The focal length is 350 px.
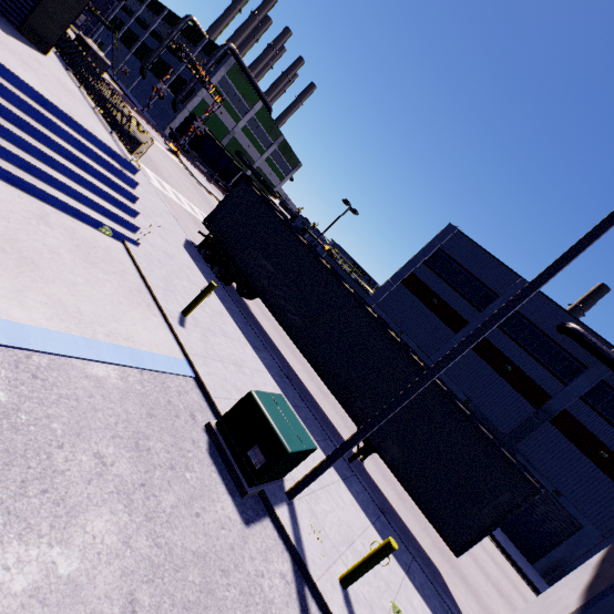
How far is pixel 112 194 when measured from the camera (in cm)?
1009

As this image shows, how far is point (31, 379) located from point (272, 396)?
3.95 metres

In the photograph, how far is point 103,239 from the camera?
30.2 ft

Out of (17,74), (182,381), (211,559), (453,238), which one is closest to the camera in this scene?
(211,559)

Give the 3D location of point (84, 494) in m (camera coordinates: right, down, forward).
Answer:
(-2.49, 2.11, 3.90)

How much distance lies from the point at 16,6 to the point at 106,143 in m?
6.85

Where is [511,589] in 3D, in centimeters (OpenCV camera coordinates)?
(949, 1312, 1615)

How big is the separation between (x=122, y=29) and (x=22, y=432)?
90501 mm

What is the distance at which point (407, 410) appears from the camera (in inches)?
411

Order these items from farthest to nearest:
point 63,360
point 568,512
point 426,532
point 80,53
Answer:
point 568,512 > point 80,53 > point 426,532 > point 63,360

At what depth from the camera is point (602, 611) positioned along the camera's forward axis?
14.0ft

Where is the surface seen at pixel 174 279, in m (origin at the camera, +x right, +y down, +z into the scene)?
(-4.04, -0.81, 10.81)

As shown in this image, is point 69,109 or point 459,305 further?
point 459,305

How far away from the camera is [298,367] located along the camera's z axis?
51.6ft

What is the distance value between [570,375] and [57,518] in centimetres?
3220

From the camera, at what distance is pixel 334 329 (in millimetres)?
12137

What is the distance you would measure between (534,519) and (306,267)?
2615 centimetres

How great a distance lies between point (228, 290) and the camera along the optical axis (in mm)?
14832

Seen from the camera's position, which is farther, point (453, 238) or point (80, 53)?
point (453, 238)

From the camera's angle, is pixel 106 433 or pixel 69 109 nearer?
pixel 106 433

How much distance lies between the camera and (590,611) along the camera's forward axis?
4.30 metres

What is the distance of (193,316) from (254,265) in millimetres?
5000

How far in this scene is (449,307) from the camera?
3136 cm
